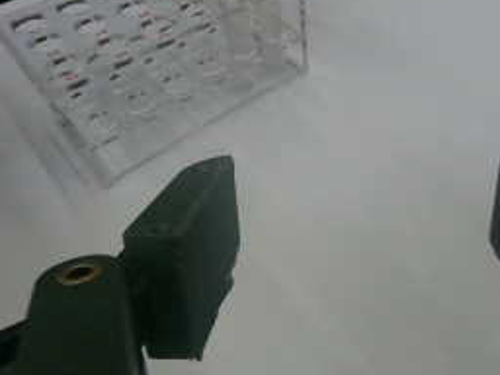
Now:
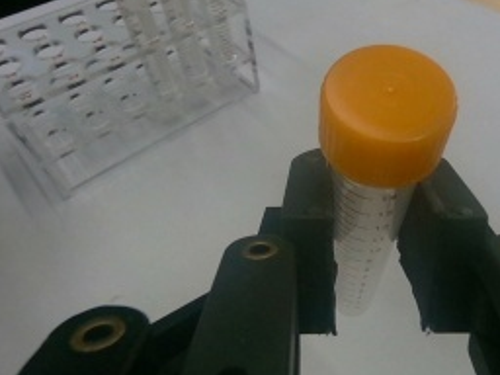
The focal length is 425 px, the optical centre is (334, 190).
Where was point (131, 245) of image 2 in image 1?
hidden
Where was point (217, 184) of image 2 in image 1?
[270, 173]
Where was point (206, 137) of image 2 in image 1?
[253, 122]
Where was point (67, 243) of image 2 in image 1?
[112, 236]
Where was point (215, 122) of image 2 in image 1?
[262, 106]
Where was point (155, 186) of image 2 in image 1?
hidden
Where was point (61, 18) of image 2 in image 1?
out of view
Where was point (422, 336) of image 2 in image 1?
out of view
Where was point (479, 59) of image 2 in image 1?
out of view
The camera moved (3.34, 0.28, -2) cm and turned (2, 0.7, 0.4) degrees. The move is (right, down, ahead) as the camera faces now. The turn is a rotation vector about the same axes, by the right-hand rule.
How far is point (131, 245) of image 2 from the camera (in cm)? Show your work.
Same point in image 1: hidden, so can't triangulate
Estimated depth ~ 24.2 cm
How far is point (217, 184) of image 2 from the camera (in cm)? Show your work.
Same point in image 1: (270, 173)
Lens distortion: small
Corrected for the turn = (270, 173) rotated by (-2, -0.7, -0.4) degrees = (265, 188)
Disparity in x = 265 - 217 = 48 px
Pixels from centre = 265 - 334 = -69 px
Depth = (focal length * move right - pixels from centre * move ahead) / disparity = (425 * 3.34 - (-69) * (-2)) / 48 = (1419.5 - 138) / 48 = 1281.5 / 48 = 26.7 cm
